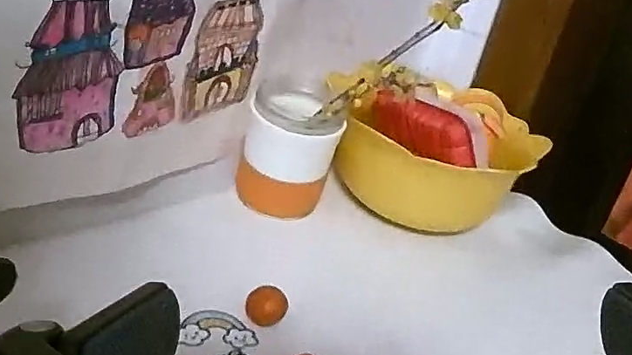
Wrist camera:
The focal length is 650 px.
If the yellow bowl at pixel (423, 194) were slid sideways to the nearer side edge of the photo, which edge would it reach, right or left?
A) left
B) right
B)
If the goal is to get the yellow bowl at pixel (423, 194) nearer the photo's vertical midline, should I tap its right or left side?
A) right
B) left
A)
